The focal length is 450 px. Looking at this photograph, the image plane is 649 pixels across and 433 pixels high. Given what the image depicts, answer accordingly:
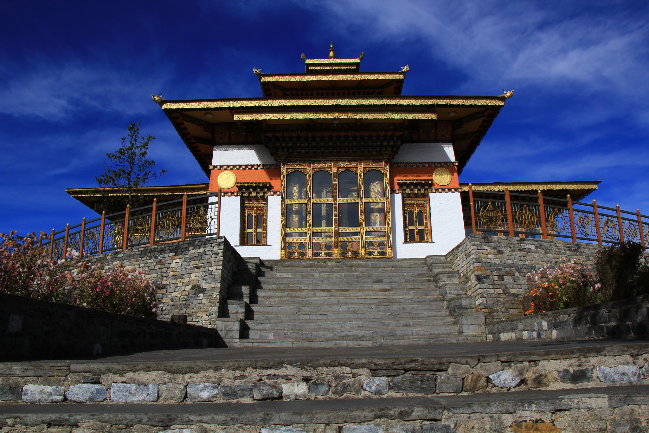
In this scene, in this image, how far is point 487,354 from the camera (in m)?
3.84

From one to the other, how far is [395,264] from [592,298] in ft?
17.7

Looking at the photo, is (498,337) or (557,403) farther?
(498,337)

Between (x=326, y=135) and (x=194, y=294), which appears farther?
(x=326, y=135)

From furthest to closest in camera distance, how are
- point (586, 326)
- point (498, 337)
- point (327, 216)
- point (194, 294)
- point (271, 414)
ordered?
point (327, 216), point (194, 294), point (498, 337), point (586, 326), point (271, 414)

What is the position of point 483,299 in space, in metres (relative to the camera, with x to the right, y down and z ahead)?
(3.59, 1.88, 10.25)

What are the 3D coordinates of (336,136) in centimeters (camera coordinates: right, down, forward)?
(41, -270, 1541)

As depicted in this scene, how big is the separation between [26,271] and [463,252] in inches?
370

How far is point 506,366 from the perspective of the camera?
381 centimetres

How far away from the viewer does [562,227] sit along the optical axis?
13.2 meters

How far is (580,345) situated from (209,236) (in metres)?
10.8

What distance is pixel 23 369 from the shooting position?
12.6 ft

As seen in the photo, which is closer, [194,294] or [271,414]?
[271,414]

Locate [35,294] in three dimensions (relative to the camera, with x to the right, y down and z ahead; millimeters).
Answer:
(-4983, 1346, 7848)

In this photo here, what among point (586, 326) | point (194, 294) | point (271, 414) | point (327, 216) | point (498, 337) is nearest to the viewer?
point (271, 414)

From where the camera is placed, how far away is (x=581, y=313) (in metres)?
6.51

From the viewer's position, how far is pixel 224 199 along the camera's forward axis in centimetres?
1541

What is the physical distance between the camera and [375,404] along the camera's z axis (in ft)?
11.4

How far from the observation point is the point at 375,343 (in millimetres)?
8336

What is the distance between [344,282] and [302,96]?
7.92 m

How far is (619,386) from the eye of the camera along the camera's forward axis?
3713 millimetres

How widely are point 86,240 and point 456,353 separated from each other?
43.3 ft

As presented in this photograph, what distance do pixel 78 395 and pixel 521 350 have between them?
3828 mm
